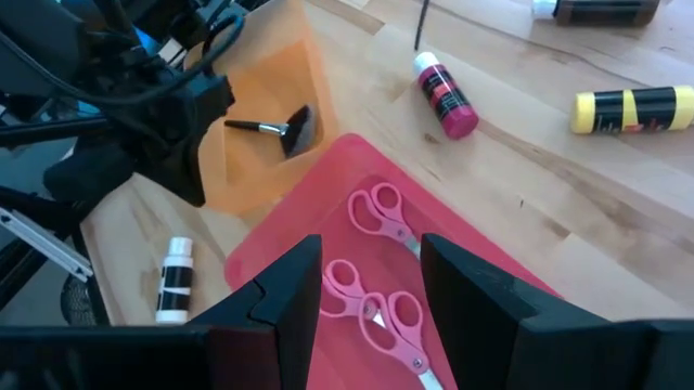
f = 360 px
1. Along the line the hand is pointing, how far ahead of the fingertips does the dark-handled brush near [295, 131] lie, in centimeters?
32.9
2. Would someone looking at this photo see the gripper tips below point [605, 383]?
No.
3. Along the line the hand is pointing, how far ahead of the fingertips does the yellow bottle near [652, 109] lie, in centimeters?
17.8
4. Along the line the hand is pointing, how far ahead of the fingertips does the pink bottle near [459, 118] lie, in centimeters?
23.8
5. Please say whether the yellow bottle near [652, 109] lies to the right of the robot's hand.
Yes.
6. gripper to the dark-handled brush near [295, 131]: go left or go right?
left
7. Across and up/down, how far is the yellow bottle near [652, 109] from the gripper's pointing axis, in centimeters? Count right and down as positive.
(22.4, -2.1)
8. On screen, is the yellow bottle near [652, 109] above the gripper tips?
Yes.
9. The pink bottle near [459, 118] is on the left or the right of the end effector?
right
